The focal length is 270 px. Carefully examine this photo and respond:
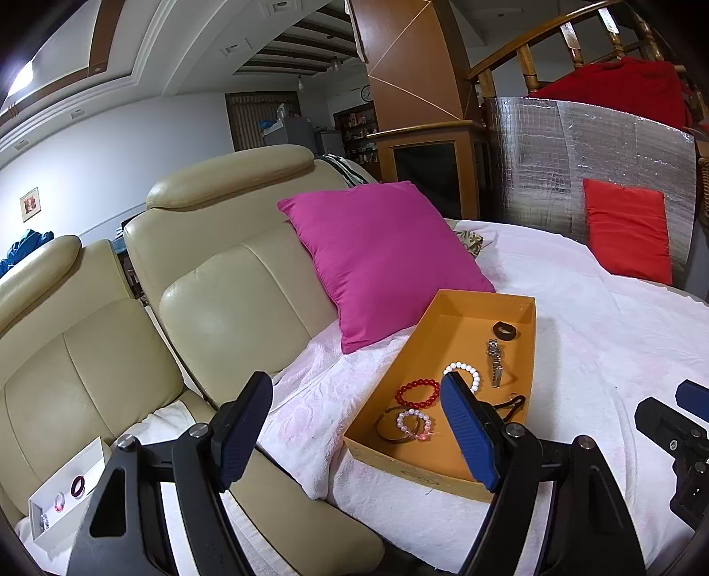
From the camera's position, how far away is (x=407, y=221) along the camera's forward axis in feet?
1.843

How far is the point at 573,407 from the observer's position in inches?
10.76

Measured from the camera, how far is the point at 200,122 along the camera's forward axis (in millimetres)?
2832

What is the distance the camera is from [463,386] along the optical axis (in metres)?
0.099

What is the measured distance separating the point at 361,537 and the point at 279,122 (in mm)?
4586

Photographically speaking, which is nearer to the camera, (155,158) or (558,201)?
(558,201)

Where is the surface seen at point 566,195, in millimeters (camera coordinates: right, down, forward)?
(884, -453, 804)

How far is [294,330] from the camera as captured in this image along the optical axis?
0.525 metres

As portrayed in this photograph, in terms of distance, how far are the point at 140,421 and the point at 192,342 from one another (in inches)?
9.12

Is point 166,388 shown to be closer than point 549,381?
No

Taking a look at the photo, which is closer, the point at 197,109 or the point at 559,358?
the point at 559,358

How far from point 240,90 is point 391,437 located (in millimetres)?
4933

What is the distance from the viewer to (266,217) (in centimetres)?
63.3

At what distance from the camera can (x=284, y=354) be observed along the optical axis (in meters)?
0.507

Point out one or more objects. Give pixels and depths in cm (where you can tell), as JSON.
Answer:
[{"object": "cream leather sofa", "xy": [221, 301], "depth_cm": 48.2}, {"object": "pale pink bead bracelet", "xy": [414, 424]}, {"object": "small white box", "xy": [66, 493]}]

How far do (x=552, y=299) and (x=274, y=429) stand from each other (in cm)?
65.8

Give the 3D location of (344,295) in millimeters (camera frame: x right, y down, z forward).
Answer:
(-18, -16, 510)

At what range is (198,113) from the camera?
2.754 metres
